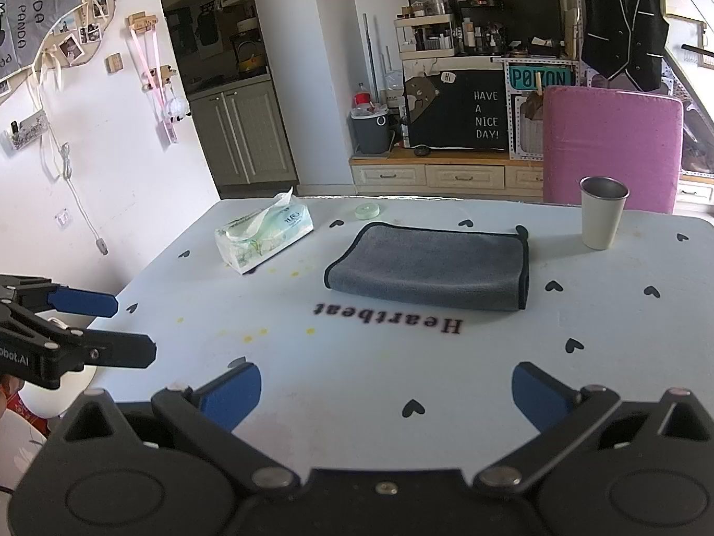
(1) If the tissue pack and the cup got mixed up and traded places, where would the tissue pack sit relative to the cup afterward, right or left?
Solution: right
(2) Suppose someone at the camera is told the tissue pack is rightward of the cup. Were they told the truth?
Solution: no
